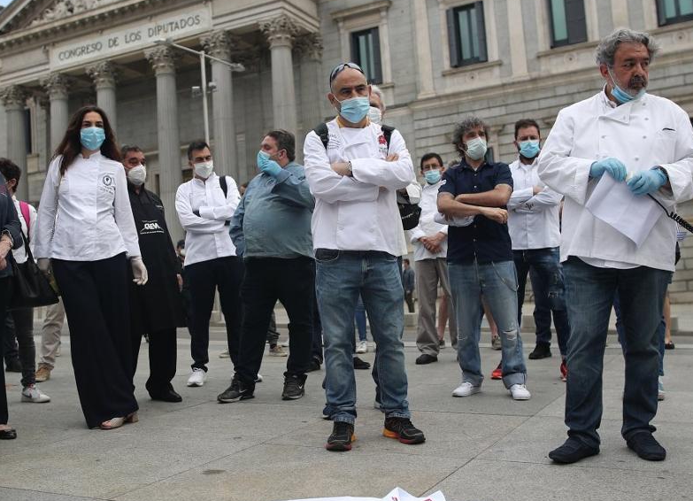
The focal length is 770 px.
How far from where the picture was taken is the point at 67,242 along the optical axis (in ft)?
17.6

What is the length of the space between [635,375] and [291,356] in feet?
10.5

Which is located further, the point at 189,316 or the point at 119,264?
the point at 189,316

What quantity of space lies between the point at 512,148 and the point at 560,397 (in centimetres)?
2259

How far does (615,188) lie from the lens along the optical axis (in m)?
3.91

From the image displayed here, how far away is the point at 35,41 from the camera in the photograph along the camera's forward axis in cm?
3634

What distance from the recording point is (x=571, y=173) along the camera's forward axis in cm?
399

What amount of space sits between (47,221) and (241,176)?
93.8 feet

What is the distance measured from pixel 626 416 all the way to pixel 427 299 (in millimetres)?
4507

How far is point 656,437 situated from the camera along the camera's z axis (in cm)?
430

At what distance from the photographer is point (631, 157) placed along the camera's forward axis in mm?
3999

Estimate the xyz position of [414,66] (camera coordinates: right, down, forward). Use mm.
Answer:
(2644, -7131, 29554)

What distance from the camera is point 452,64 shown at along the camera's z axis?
2883 centimetres

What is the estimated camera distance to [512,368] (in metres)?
5.86

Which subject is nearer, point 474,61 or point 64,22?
point 474,61

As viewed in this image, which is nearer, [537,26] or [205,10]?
[537,26]

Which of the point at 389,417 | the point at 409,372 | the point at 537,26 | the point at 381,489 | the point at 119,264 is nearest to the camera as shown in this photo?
the point at 381,489

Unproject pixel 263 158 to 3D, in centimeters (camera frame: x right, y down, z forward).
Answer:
(-66, -73, 604)

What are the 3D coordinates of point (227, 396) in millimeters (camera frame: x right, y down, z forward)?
(-953, 1169, 6196)

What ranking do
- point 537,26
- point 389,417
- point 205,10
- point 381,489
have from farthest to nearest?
point 205,10
point 537,26
point 389,417
point 381,489

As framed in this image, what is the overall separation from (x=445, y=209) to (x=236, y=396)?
225cm

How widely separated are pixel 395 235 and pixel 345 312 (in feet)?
1.81

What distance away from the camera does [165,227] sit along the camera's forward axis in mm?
6816
